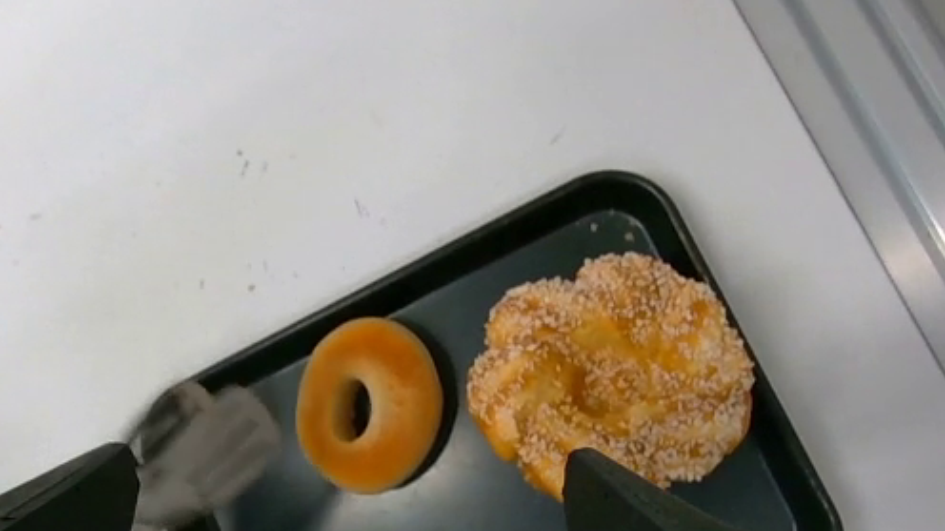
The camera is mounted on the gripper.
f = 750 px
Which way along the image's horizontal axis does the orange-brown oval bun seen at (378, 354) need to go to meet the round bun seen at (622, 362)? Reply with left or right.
right
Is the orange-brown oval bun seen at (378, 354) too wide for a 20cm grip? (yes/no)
no
